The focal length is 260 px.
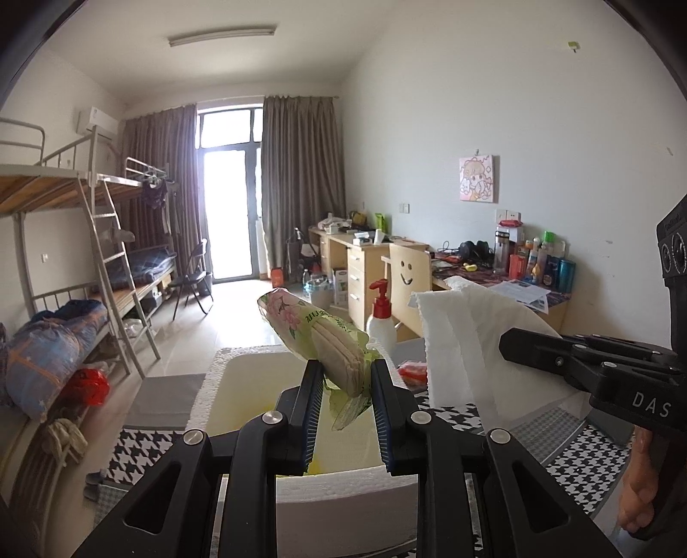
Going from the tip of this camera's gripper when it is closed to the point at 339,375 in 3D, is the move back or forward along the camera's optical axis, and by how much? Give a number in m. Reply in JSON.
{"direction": "back", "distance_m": 0.020}

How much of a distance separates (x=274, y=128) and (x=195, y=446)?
3.945 m

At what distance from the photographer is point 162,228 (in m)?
2.847

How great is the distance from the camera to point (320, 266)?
3163 mm

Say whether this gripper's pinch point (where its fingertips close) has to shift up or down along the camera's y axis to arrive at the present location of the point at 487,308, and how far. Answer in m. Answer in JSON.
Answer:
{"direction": "up", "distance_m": 0.029}

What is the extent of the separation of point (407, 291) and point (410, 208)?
1168 millimetres

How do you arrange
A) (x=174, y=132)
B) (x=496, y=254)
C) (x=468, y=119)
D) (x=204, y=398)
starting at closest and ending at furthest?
(x=204, y=398) < (x=496, y=254) < (x=468, y=119) < (x=174, y=132)

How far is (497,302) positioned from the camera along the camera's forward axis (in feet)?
0.457

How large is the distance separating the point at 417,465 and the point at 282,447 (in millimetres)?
41

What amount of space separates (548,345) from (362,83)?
3.598m

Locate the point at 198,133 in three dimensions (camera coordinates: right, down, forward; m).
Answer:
(-2.084, -2.347, 2.764)

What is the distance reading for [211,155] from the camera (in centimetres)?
299.4

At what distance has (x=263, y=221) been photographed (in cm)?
342.1

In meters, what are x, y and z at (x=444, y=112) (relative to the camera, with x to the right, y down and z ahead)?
(0.715, -1.354, 1.465)

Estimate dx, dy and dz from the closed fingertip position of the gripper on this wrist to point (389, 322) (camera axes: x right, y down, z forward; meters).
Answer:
(0.061, -0.003, 0.234)

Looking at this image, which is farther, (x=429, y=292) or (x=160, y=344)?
(x=160, y=344)

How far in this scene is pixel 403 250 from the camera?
1257mm

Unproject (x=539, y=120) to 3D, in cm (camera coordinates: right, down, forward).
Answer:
(98.2, -90.9, 83.3)

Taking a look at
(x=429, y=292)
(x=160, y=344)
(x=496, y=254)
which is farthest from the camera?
(x=160, y=344)

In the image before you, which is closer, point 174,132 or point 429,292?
point 429,292

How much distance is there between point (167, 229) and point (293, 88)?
8.702 ft

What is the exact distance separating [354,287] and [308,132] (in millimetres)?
2588

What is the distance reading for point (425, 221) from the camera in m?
1.993

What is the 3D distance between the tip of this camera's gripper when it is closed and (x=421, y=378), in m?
0.341

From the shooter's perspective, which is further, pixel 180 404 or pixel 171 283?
pixel 171 283

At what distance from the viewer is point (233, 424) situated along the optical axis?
20.6 centimetres

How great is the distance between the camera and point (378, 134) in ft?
7.928
